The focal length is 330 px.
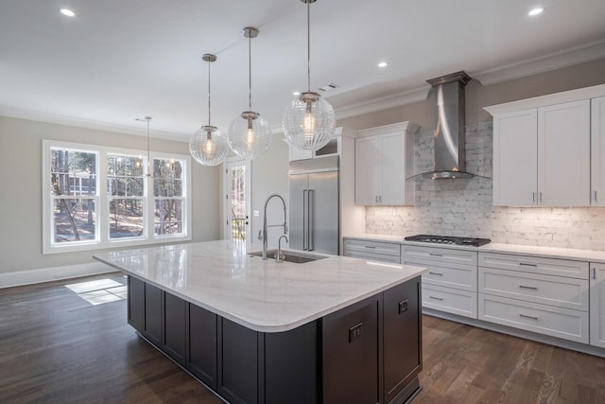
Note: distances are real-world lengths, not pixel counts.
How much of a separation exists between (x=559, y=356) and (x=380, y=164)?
2698mm

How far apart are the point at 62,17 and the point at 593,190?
4.67 m

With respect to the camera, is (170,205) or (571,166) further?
(170,205)

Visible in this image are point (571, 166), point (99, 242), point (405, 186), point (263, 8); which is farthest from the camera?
point (99, 242)

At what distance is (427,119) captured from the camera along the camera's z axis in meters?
4.27

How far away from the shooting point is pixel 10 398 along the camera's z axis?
2252mm

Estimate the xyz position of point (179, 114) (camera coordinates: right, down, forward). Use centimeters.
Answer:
(-203, -145, 537)

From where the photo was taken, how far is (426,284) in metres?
3.77

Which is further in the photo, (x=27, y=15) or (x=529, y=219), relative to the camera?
(x=529, y=219)

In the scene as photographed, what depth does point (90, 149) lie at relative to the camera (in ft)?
19.0

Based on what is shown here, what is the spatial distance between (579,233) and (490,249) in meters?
0.87

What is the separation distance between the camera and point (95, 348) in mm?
2988

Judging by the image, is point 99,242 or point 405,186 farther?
point 99,242

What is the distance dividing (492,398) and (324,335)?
152cm

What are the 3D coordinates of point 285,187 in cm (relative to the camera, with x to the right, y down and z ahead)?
(-31, -26, 608)

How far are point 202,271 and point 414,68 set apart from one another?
3.03m

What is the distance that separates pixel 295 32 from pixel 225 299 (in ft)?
7.42

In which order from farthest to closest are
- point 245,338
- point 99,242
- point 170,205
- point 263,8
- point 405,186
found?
point 170,205, point 99,242, point 405,186, point 263,8, point 245,338

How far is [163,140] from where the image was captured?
6.78m

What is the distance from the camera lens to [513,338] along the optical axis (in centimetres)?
322

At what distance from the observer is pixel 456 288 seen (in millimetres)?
3543

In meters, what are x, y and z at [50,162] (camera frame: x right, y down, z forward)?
(-4.15, -0.65, 5.37)

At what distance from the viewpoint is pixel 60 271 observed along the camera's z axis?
215 inches
